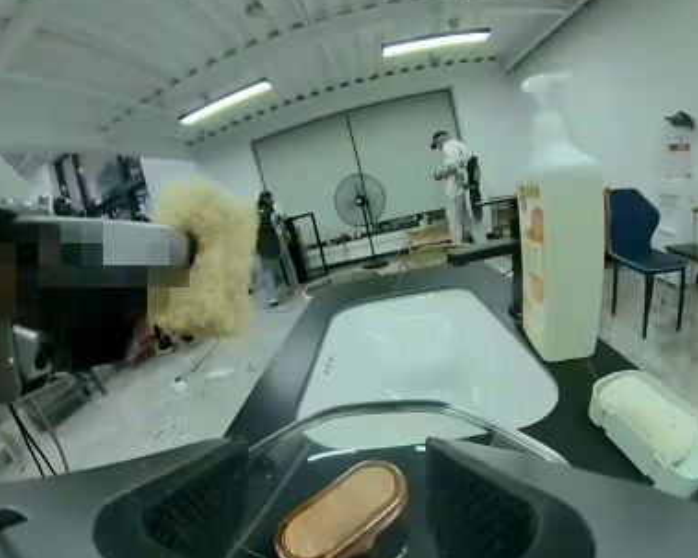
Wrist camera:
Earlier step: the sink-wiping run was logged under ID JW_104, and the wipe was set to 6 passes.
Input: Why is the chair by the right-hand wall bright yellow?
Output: It's dark blue, not yellow.
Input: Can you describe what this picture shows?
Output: A gripper is near a white sink set in a dark countertop, with a pump bottle and a soap dish beside it and people and a large fan in the background of a bright room.
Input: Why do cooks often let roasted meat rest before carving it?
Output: Resting helps the meat hold on to its juices when it is cut.
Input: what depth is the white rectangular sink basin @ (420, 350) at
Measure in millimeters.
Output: 411 mm
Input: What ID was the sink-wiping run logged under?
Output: The sink-wiping run was logged under ID JW_104.
